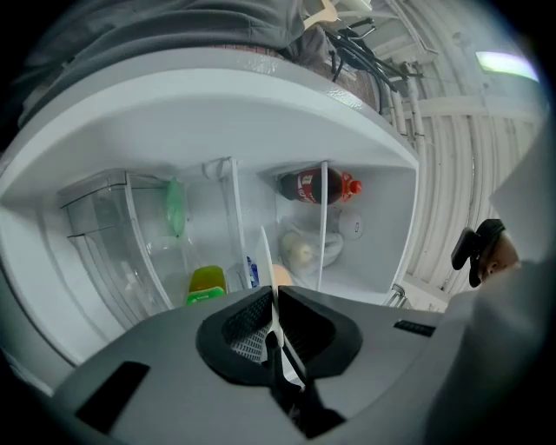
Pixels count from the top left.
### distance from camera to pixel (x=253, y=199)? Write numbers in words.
Fifty centimetres.

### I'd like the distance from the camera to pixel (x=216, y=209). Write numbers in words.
Forty-five centimetres.

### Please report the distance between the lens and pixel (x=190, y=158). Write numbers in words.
Eighteen centimetres.

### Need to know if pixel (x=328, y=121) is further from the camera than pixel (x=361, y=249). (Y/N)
N.

